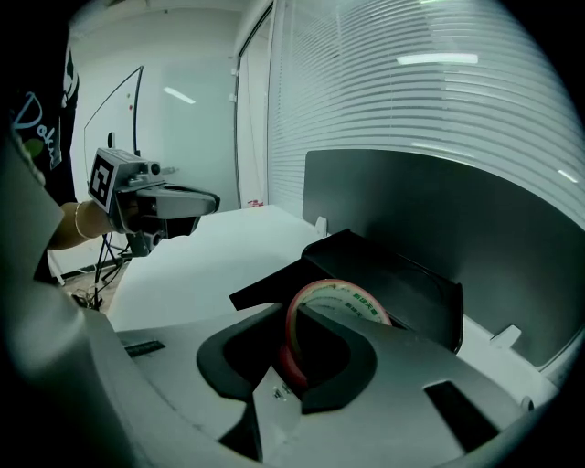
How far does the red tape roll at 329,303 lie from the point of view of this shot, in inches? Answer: ~4.9 inches
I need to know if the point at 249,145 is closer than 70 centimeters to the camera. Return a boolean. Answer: false
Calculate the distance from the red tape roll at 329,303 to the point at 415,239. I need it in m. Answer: ~0.223 meters
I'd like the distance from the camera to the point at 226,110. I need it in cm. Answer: ~108.9 centimeters
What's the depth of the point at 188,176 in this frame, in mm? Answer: ~1262 millimeters
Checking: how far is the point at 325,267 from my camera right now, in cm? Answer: ~20.0 centimeters
